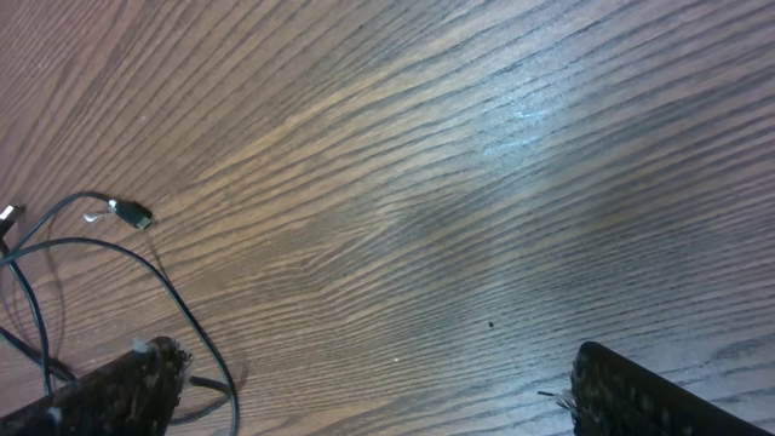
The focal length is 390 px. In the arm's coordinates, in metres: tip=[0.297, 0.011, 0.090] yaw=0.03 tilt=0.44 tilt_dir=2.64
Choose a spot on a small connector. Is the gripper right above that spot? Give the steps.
Small connector: at (127, 210)
Where the gripper would land: (464, 248)
Offset right in the picture ≈ -0.234 m
Offset up in the picture ≈ 0.000 m
Picture right, in the arm's axes = (cos(yaw), sin(yaw)) = (cos(0.03), sin(0.03)) = (1.000, 0.030)
Picture up, in the arm's axes = (-sin(yaw), cos(yaw)) = (-0.030, 1.000)
Move = offset right × picture right + offset up × picture up = -0.234 × (1.000, 0.030) + 0.000 × (-0.030, 1.000) = (-0.234, -0.007) m
Target = tip + move = (0.297, 0.011) + (-0.234, -0.007) = (0.063, 0.004) m
Distance to move = √((-0.234)² + (-0.007)²) = 0.234 m
Lined up (within 0.02 m)? 0.234 ≥ 0.02, so no
